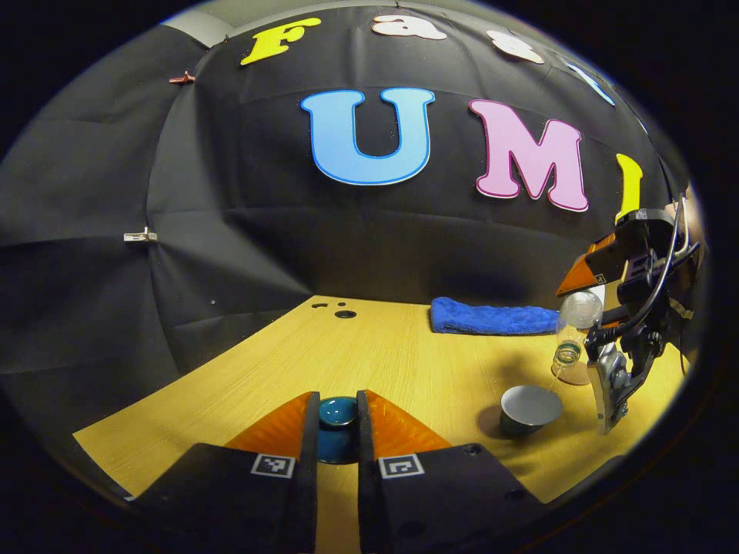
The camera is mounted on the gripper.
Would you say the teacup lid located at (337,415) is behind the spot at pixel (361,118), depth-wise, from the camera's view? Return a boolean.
false
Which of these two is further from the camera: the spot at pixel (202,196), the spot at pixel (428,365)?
spot at pixel (202,196)
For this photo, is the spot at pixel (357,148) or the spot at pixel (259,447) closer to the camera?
spot at pixel (259,447)
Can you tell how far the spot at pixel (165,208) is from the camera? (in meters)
0.457
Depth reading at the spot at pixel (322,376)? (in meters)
0.319
